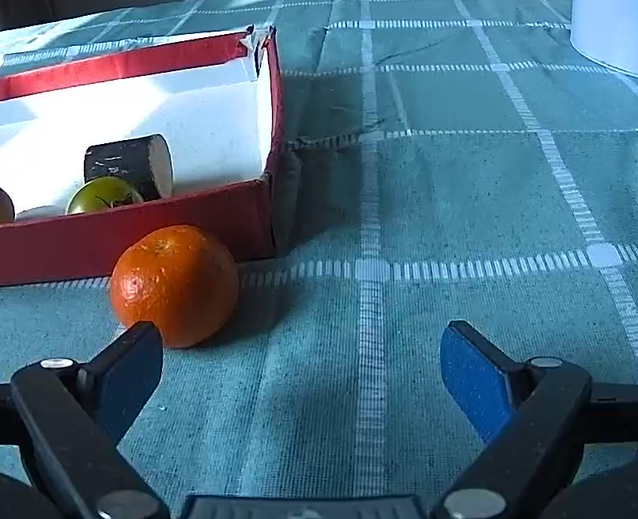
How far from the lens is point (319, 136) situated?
0.315 m

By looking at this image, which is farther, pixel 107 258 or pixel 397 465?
pixel 107 258

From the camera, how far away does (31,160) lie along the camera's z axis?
32.4cm

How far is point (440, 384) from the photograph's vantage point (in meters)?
0.179

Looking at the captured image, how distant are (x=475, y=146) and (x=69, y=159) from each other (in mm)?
227

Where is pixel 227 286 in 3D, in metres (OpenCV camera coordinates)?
(-0.031, 0.009, 0.199)

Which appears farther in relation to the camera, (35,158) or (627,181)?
(35,158)

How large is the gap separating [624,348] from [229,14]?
20.02 inches

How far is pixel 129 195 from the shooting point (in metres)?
0.230

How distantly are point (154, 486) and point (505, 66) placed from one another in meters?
0.352

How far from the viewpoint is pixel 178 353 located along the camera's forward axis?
20.2cm

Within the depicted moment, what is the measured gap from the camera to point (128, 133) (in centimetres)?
33.9

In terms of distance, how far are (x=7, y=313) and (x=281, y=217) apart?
0.126 meters

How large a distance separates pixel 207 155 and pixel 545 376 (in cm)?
24.8

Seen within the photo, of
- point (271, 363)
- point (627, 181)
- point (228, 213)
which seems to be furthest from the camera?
point (627, 181)

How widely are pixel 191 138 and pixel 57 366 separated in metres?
0.249

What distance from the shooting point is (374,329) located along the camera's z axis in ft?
0.658

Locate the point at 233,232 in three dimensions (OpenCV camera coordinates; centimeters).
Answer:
(-3.3, -1.0, 22.8)

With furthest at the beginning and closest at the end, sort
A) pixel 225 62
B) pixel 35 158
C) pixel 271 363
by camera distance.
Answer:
pixel 225 62, pixel 35 158, pixel 271 363

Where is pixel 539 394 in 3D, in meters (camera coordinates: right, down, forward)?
(0.034, 0.021, 0.086)

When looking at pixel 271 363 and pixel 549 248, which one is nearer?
pixel 271 363

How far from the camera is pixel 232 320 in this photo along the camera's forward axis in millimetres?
213

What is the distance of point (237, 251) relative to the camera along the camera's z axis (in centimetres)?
23.3
